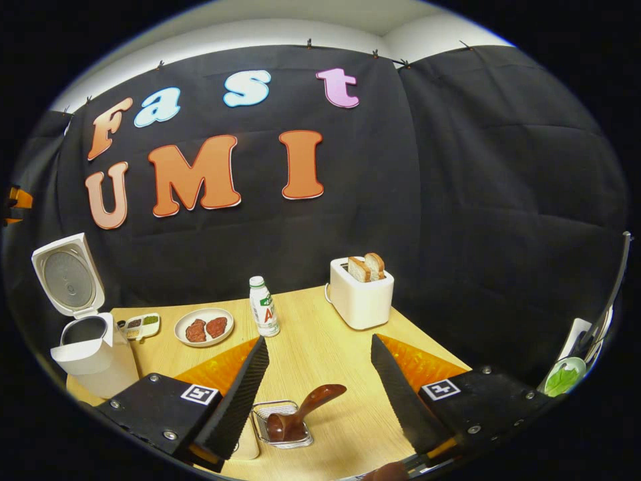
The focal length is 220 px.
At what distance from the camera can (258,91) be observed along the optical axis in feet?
1.987

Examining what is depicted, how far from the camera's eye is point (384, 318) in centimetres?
51.4

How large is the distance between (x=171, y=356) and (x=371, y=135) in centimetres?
110.4

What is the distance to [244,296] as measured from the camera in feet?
2.690

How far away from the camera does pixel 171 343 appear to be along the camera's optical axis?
1.467 feet

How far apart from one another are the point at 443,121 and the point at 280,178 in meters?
0.725

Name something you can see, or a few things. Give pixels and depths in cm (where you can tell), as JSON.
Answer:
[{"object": "white toaster", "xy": [360, 294], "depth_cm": 47.6}, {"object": "light wood-grain table", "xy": [313, 347], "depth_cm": 46.9}, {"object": "wire chopstick holder", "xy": [296, 443]}, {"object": "small condiment tray", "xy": [140, 326]}, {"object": "white bottle", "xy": [264, 306], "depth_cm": 49.3}]

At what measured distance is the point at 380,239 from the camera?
899 millimetres

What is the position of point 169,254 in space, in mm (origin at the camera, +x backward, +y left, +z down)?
(-689, 592, 61)

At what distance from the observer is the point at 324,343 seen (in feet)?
1.574

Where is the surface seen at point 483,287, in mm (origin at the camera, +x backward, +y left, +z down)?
(-612, -607, 194)

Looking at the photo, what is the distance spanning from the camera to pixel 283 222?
2.553 feet

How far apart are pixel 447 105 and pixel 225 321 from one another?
1.230 m

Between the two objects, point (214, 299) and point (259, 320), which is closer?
point (259, 320)

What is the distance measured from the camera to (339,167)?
2.533 feet

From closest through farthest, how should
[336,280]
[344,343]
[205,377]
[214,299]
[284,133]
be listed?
[205,377] < [344,343] < [336,280] < [284,133] < [214,299]

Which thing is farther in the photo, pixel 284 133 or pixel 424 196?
pixel 424 196

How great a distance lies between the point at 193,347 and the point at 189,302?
37.7 centimetres
